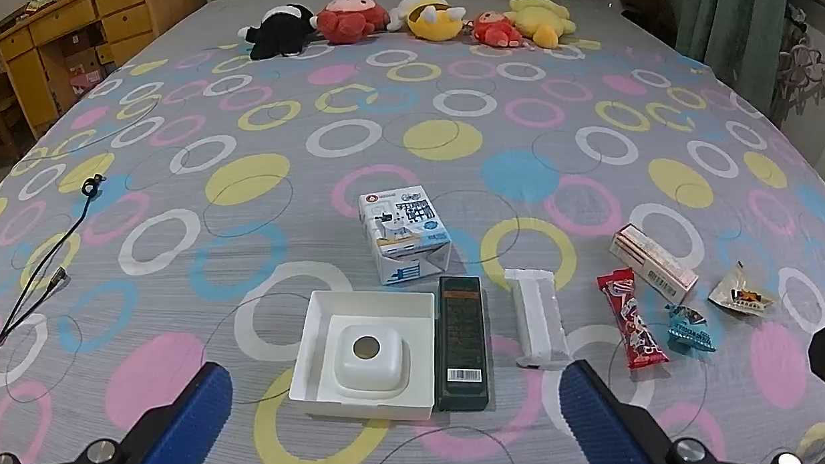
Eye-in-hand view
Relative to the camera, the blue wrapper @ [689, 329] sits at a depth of 11.2 inches.
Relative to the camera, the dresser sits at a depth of 55.0 inches.
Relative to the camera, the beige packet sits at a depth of 12.8 inches.
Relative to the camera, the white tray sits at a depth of 11.5 inches.
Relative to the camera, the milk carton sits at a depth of 13.9 inches.
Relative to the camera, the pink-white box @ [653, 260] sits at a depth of 13.6 inches.
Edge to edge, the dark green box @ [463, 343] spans 1.6 inches.
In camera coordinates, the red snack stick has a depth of 11.6 inches.
